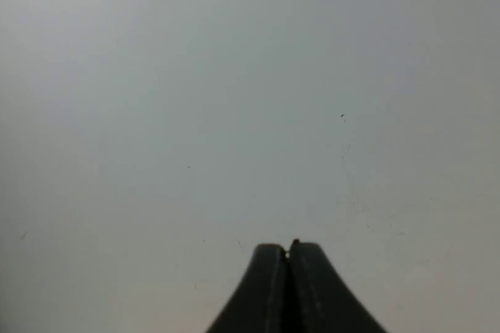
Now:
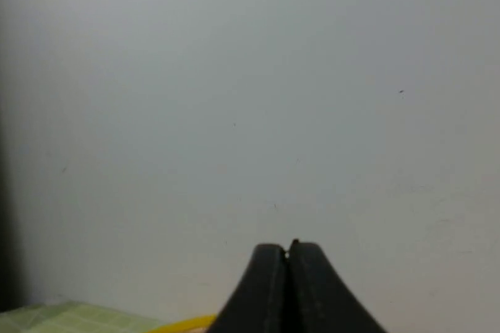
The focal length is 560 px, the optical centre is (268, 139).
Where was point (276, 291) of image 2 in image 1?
on the gripper
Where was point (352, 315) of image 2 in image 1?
on the gripper
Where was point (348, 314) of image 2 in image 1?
on the gripper
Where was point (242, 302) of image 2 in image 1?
on the gripper
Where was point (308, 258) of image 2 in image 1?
on the gripper
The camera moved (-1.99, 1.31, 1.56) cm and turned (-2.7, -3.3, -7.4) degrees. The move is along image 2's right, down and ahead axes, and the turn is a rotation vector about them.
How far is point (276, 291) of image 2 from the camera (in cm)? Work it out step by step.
Same point in image 1: it moves with the camera, so can't triangulate
Depth: about 9.4 cm
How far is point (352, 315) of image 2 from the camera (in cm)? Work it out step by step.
Same point in image 1: it moves with the camera, so can't triangulate
Depth: about 8.5 cm
